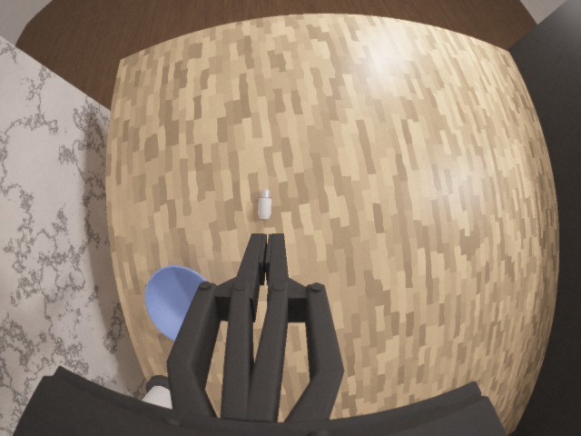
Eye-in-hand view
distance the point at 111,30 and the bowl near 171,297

94.0 inches

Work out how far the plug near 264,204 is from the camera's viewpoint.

13.7 inches

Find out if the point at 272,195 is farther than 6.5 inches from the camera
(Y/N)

Y

